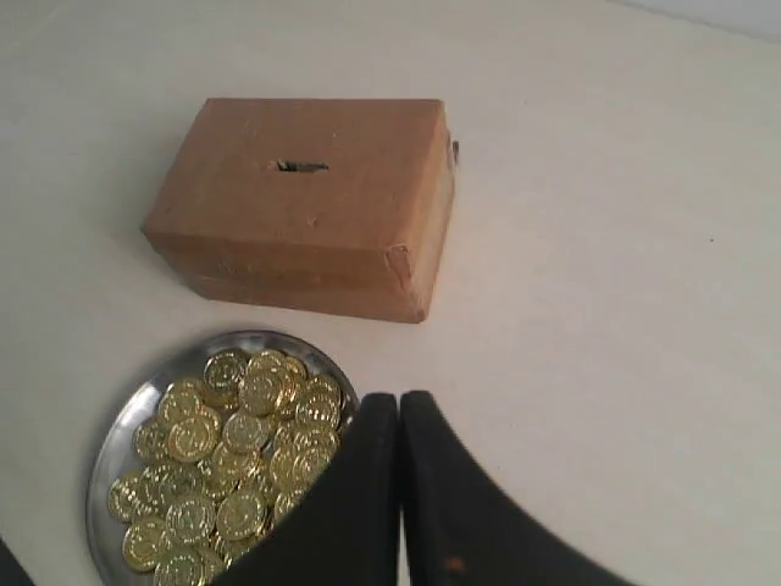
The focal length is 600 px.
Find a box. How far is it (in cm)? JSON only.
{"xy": [319, 208], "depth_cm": 39.4}
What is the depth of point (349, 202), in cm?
39.0
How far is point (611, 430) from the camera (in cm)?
38.1
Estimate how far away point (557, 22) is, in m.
0.593
